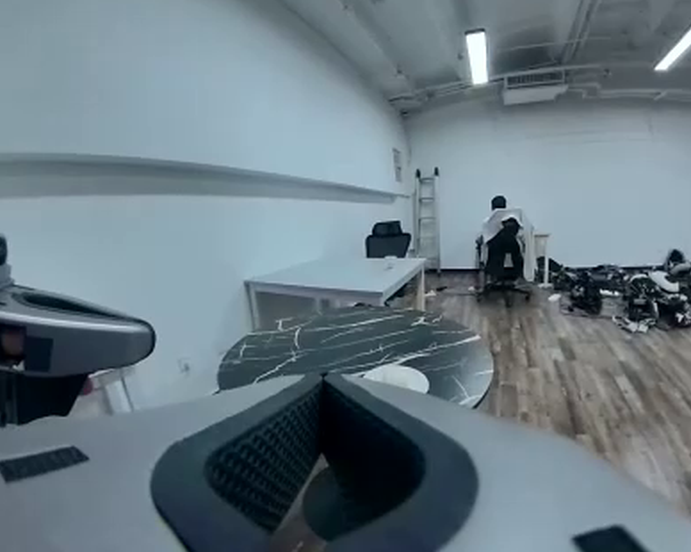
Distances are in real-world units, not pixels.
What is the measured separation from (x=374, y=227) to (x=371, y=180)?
71.0cm

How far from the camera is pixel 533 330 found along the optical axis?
224.2cm

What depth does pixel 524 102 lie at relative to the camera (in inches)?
134.06

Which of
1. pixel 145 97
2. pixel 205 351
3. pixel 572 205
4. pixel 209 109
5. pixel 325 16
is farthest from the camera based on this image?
pixel 572 205

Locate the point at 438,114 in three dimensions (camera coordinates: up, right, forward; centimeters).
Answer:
(285.8, 174.1, 420.7)

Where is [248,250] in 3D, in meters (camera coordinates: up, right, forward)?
(0.169, -0.667, 1.770)

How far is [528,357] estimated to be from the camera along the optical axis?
1.856m

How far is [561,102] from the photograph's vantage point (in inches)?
125.44

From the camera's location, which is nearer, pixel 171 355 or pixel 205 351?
pixel 171 355

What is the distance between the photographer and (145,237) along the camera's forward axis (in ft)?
3.771

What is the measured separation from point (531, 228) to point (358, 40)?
2.831m

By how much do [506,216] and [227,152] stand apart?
2.715 m

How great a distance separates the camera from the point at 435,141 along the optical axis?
14.259ft

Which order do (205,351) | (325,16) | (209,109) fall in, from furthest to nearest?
(325,16), (205,351), (209,109)

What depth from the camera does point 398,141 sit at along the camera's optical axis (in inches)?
162.19

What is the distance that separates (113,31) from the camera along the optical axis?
2.219 feet

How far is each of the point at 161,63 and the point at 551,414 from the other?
282.1 cm

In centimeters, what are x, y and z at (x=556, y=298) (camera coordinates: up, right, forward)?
(-33.3, 254.6, 284.2)

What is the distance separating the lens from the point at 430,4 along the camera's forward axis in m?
1.923

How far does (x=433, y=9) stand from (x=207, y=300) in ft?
11.573

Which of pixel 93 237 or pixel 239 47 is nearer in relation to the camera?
pixel 93 237

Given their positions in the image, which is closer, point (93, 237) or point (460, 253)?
point (93, 237)

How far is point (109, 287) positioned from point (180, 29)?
1.463 metres
